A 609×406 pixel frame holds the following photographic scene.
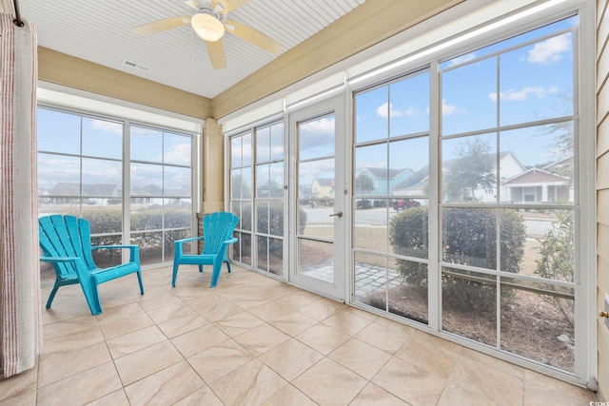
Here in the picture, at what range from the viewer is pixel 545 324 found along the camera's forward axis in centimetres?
156

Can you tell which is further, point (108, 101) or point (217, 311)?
point (108, 101)

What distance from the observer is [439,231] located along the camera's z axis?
194 centimetres

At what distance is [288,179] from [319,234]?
2.63ft

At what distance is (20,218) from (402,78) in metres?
2.93

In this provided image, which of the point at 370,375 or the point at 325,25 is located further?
the point at 325,25

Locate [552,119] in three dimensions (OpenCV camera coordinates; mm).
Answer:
(1521, -514, 1524)

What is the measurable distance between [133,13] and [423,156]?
2.92 m

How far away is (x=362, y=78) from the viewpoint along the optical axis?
238 centimetres

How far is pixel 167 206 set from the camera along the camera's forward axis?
3.98 metres

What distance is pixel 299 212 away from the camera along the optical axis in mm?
3059

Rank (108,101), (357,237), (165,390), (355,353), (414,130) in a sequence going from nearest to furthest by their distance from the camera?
1. (165,390)
2. (355,353)
3. (414,130)
4. (357,237)
5. (108,101)

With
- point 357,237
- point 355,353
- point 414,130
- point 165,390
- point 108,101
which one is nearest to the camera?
point 165,390

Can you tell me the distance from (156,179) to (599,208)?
4665mm

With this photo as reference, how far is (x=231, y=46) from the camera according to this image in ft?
9.13

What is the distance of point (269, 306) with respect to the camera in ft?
8.12

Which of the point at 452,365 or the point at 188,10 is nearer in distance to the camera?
the point at 452,365

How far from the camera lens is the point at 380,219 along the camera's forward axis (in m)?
2.30

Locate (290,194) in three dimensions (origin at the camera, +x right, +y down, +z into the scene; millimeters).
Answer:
(-171, -106, 3084)

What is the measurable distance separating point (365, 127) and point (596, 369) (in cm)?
220

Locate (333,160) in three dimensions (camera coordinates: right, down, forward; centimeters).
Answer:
(31, -46, 269)

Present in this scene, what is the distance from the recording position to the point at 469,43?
179cm

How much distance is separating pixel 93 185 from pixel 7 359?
249 centimetres
